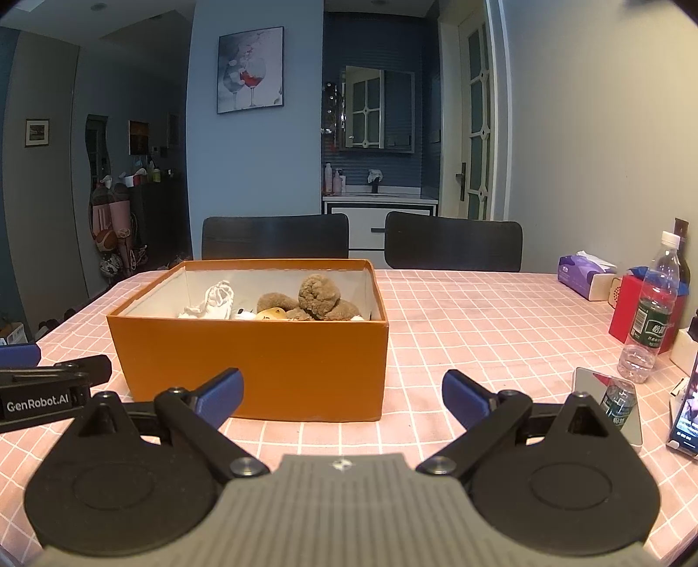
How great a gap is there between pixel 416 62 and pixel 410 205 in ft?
4.20

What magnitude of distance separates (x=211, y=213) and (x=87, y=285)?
1404mm

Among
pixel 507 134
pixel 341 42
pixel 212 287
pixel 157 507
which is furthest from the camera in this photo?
pixel 341 42

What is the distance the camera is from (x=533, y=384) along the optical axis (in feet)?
1.18

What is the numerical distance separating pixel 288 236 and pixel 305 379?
608 millimetres

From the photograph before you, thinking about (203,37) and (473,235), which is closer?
(473,235)

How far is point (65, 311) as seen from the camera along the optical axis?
1866 mm

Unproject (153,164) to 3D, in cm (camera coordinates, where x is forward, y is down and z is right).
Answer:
(295.2, -143.2, -209.2)

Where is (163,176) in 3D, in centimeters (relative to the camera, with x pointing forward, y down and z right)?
(301.8, -128.4, -197.3)

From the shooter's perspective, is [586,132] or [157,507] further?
[586,132]

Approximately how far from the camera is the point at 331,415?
314 millimetres

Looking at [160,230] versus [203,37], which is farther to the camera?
[160,230]

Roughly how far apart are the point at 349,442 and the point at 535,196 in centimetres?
108.9

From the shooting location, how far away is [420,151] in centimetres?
236.9

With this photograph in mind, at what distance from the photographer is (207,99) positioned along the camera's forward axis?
5.587ft

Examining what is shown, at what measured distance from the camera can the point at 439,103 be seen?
6.009ft

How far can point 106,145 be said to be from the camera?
7.217 ft

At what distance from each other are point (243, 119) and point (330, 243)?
1456 mm

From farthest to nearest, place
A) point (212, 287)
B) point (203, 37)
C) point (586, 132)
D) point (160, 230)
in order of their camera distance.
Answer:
point (160, 230), point (203, 37), point (586, 132), point (212, 287)

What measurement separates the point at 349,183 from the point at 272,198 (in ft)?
2.43

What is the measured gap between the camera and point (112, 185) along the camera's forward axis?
238.3cm

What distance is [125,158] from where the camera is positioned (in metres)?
2.54

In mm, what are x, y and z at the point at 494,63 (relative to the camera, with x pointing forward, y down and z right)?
(1031, -988, 644)
